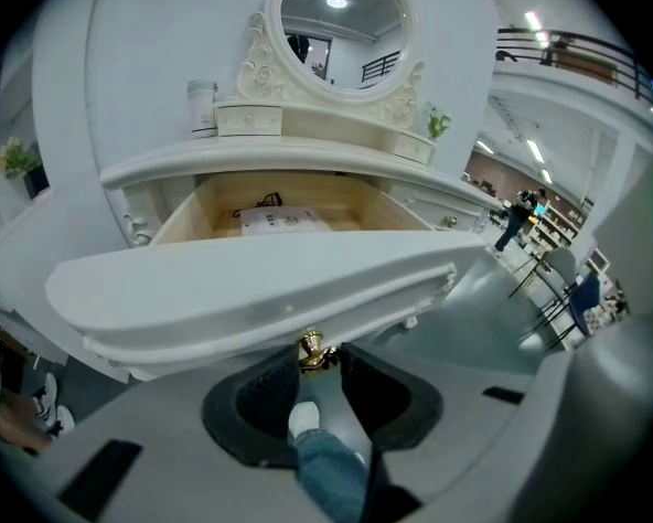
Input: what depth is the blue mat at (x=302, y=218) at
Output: I can't spot any blue mat.
Input: small brass knob visible?
Output: yes
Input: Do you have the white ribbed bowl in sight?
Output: no
